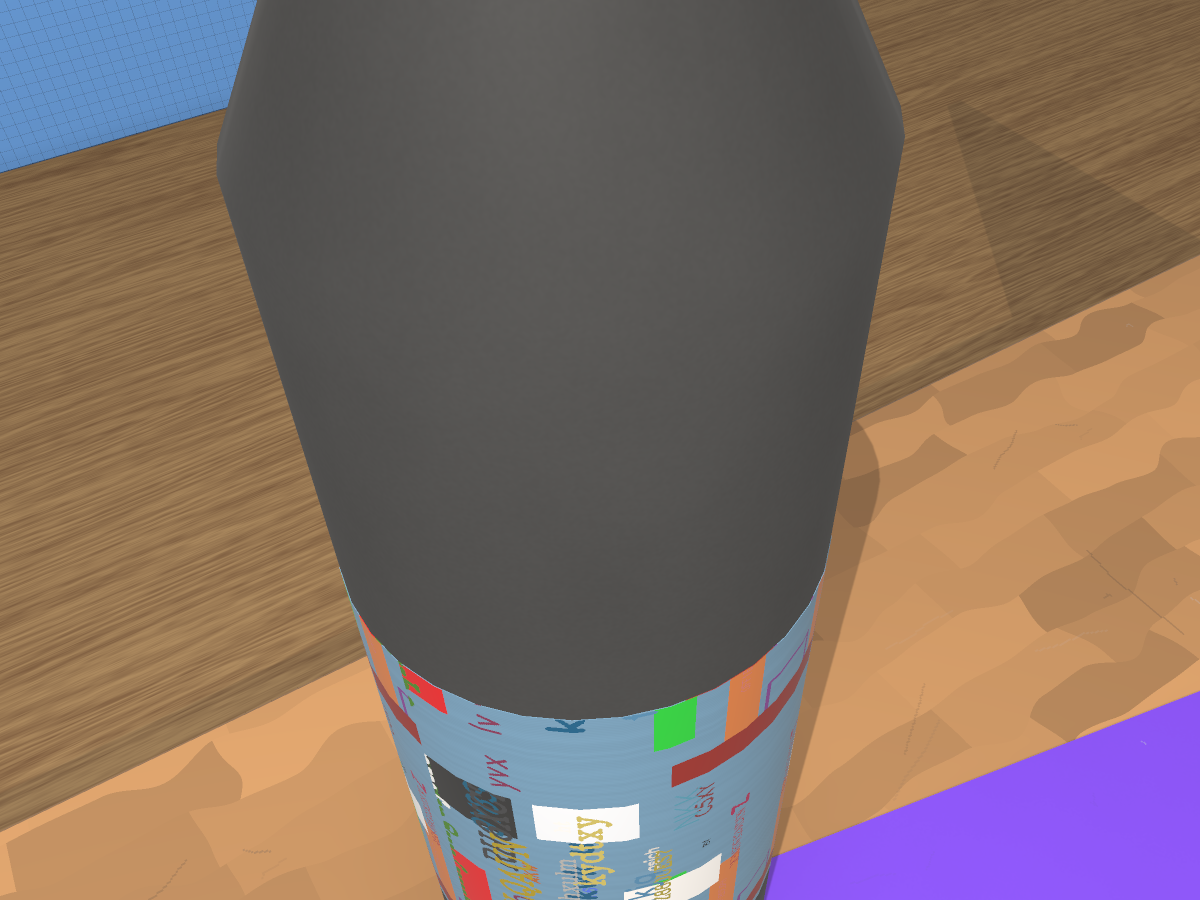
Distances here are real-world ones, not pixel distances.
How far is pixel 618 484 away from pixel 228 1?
2.108m

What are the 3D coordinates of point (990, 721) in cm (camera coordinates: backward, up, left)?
(-34.2, -8.3, -12.0)

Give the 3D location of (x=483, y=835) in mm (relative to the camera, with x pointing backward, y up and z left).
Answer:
(-209, -72, 22)

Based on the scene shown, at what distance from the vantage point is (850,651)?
36.1cm

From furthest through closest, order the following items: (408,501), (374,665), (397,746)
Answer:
(397,746), (374,665), (408,501)

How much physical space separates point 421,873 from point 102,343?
4.891 feet

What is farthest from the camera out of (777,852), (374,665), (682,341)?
(777,852)

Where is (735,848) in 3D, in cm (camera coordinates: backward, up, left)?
(-22.5, -8.0, -2.7)

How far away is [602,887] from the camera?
0.702 feet

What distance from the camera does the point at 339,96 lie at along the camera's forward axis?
114 mm

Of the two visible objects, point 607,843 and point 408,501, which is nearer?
point 408,501

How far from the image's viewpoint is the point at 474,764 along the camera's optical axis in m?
0.189

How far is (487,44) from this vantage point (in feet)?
0.351

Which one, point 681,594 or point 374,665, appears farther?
point 374,665

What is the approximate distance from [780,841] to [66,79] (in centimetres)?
200.6

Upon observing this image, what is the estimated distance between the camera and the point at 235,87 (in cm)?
13.5

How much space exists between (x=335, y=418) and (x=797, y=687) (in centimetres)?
10.7

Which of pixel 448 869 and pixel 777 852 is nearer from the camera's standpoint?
pixel 448 869

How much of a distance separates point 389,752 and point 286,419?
3.983 feet

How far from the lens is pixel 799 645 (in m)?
0.190

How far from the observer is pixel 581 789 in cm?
18.6

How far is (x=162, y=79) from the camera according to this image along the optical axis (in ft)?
6.541
